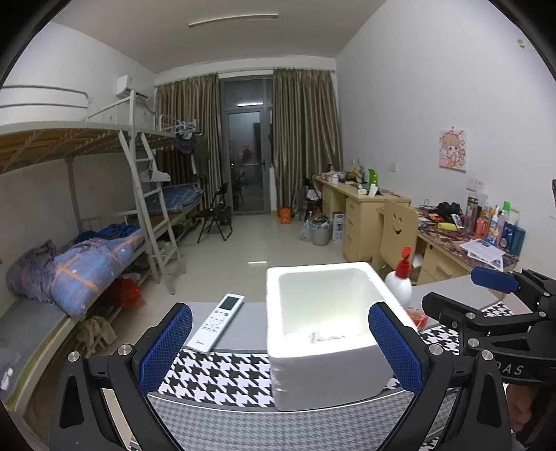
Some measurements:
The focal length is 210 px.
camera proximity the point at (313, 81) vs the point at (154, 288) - The point at (154, 288)
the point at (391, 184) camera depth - 2.1 m
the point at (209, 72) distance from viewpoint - 2.8 m
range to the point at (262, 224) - 3.5 m
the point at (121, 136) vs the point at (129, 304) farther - The point at (129, 304)
